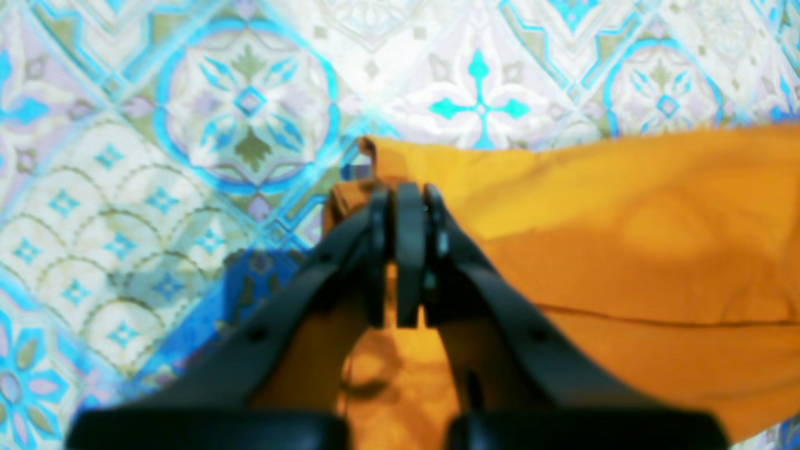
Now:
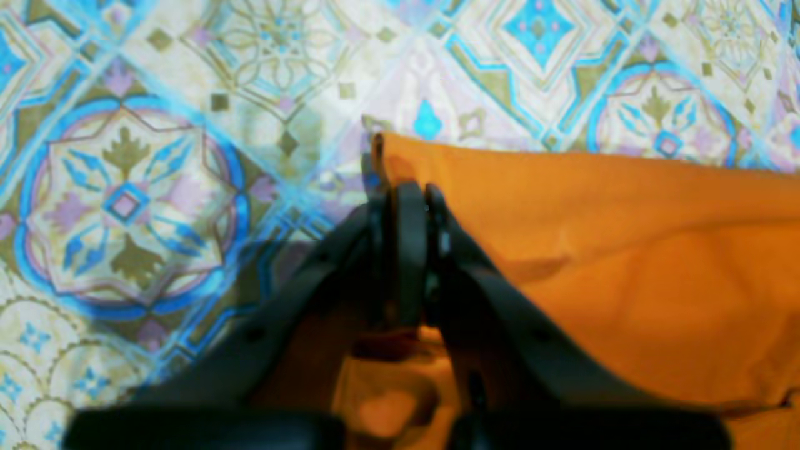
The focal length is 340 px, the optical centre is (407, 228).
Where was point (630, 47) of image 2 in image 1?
[642, 24]
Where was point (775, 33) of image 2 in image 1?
[763, 30]
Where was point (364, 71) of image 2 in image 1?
[434, 19]
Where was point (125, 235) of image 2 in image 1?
[243, 126]
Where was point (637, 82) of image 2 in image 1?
[647, 53]
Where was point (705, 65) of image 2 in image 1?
[701, 47]
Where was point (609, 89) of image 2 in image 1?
[624, 56]
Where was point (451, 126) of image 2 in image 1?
[496, 72]
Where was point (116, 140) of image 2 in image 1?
[242, 54]
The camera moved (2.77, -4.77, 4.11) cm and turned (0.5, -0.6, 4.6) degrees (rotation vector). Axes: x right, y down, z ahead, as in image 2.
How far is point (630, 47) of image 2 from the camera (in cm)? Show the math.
In image 1: (642, 24)
Lens distortion: small
Without the rotation = (642, 24) rotated by (-0.5, 0.6, -4.6) degrees = (629, 8)
Shift in y = 8 − 47 = -39 px
Pixels from centre = 8 − 228 = -220 px
Depth = (focal length × move down − pixels from centre × move ahead) ÷ shift = (340 × (-4.77) − (-220) × 4.11) ÷ (-39) = (-1621.8 − (-904.2)) ÷ (-39) = -717.6 ÷ (-39) = 18.4 cm
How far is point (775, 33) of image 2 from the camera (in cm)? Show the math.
In image 1: (763, 30)
Lens distortion: too large to triangulate
Depth ≈ 19.4 cm
